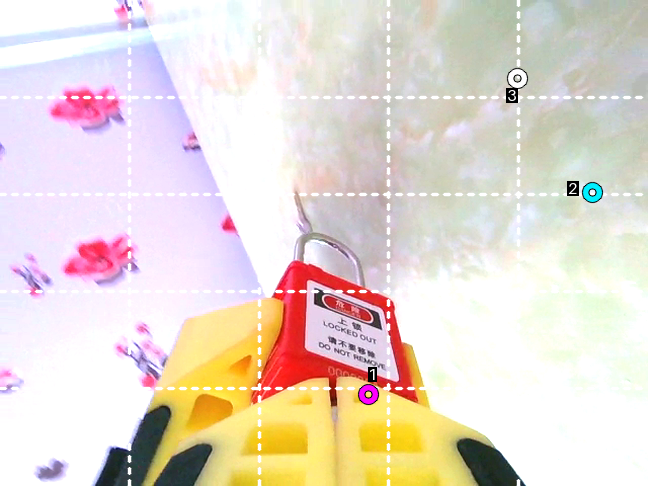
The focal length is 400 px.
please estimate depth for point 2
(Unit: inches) Around 5.9 inches.
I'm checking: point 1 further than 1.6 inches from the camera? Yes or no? Yes.
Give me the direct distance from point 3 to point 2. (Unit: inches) Around 2.1 inches.
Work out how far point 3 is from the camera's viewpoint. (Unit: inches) Around 6.2 inches.
